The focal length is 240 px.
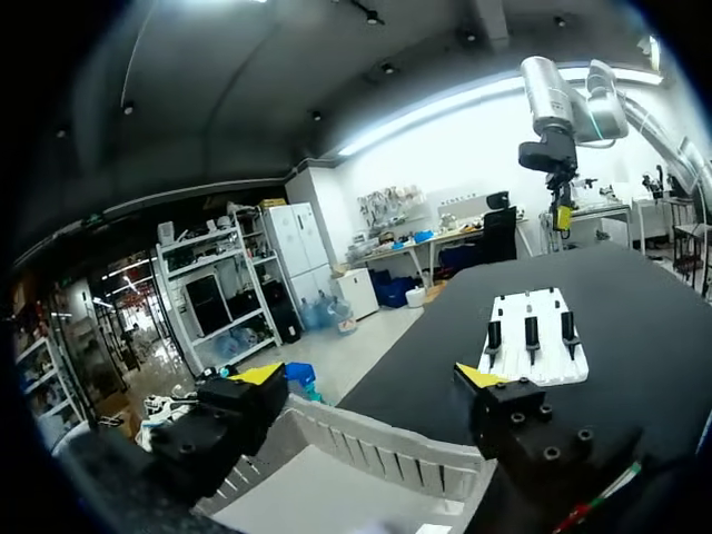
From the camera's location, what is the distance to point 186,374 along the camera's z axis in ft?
8.267

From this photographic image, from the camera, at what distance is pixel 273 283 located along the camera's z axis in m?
3.105

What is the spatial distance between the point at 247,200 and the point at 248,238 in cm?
96.2

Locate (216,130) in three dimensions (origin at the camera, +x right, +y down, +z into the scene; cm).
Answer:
(-226.3, -216.8, 231.9)

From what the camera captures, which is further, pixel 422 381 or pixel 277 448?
pixel 422 381

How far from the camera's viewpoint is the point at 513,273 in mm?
638

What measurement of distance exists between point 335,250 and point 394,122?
7.231 ft

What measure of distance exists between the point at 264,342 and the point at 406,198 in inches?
115.80

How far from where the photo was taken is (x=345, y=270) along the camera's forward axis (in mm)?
3151

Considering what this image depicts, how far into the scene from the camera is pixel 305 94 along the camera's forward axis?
247.3 centimetres

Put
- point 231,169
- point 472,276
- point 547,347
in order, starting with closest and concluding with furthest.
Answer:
point 547,347 < point 472,276 < point 231,169

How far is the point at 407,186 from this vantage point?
3403 mm

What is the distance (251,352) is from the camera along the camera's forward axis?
105.27 inches

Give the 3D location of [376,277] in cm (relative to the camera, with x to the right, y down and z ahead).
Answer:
(6.3, -3.9, 362.9)

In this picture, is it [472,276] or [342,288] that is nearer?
[472,276]

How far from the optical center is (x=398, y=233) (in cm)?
371.9

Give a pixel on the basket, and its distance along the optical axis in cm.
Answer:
(368, 446), 16.9 cm

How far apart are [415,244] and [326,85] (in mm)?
2628
